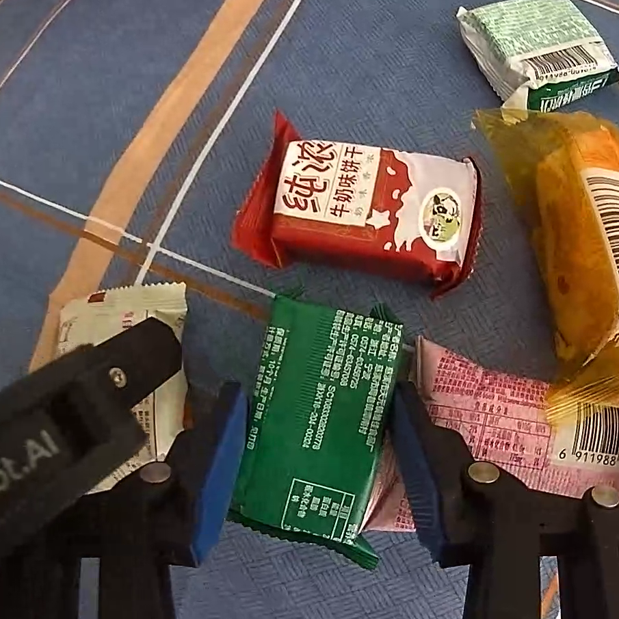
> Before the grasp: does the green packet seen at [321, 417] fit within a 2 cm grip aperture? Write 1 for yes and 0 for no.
0
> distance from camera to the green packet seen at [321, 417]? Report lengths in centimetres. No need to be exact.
11
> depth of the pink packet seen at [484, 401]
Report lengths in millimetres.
99
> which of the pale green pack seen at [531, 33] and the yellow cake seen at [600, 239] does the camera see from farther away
pale green pack
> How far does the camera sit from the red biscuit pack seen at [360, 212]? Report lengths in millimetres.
129
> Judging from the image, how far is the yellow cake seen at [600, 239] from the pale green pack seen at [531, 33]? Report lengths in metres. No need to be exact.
0.11
